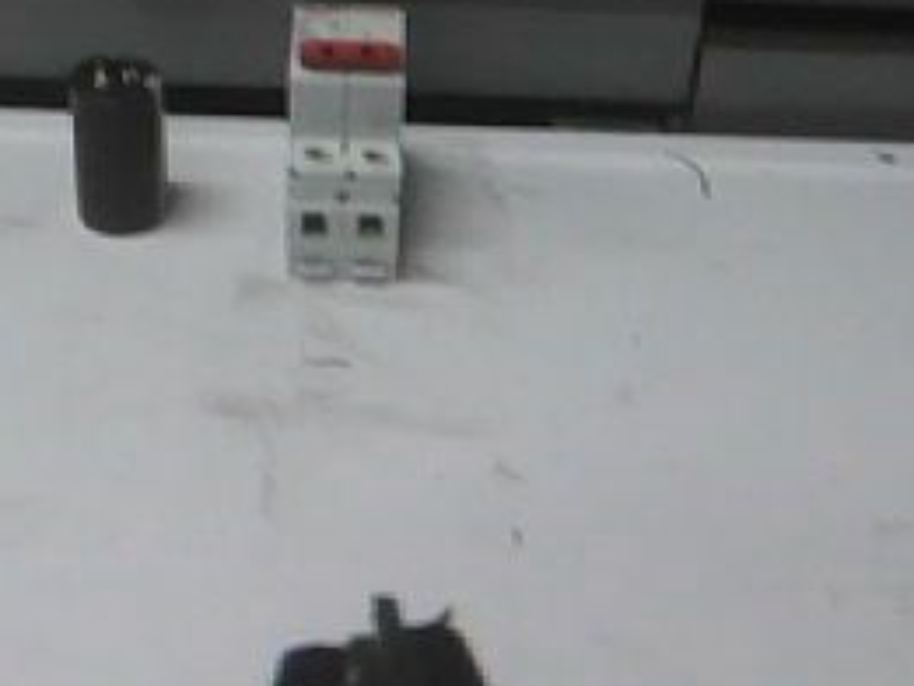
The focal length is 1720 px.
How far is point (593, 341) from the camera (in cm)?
52.9
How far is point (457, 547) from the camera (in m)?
0.46
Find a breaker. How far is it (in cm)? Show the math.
Pixel: (348, 50)
Edge pixels: (346, 8), (346, 278)
Apparent span = 278 - 8 = 270 px
Real span ≈ 8.5 cm
Depth = focal length * real span / apparent span = 1720 * 8.5 / 270 = 54.1 cm
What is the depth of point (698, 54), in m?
0.61
